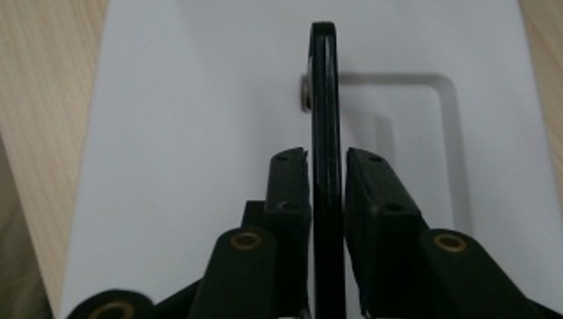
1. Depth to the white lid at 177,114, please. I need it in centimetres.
approx. 14.7 cm
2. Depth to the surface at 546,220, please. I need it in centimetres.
approx. 13.7 cm
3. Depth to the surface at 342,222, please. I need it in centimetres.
approx. 9.0 cm
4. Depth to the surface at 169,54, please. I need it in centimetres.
approx. 15.3 cm
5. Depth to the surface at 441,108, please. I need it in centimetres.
approx. 15.0 cm
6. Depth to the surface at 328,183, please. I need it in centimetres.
approx. 9.1 cm
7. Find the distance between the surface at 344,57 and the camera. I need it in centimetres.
approx. 15.2 cm
